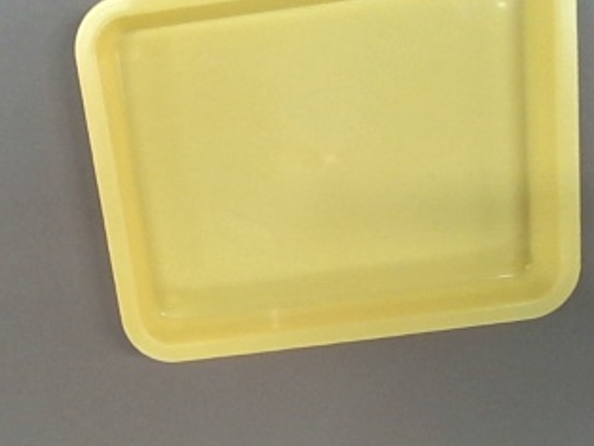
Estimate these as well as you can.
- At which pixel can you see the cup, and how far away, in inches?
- No cup in view, so I can't say.
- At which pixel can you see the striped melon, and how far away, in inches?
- I don't see a striped melon.
- How far into the scene is the yellow tray near (334, 329), counting from the camera?
- 21.8 inches or so.
